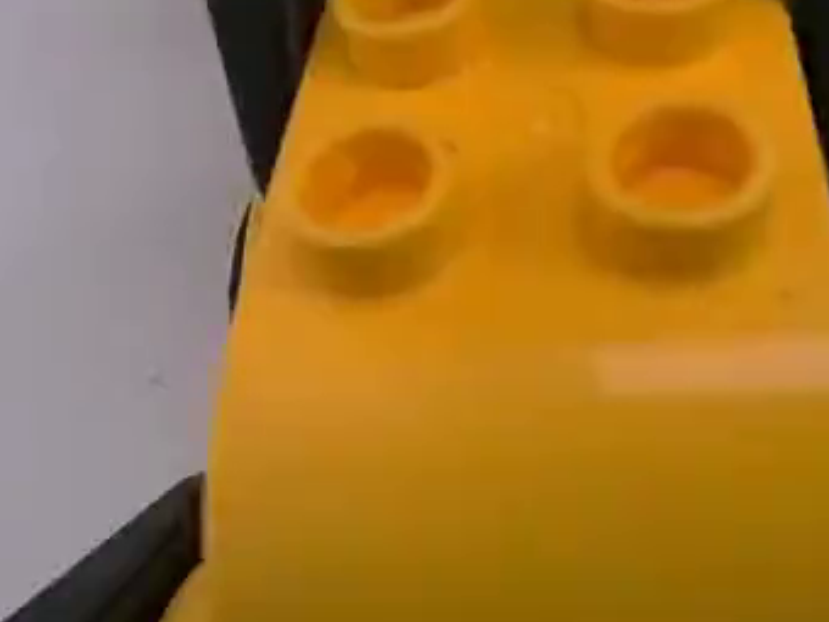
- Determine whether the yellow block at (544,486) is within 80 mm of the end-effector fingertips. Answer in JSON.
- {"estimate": true}
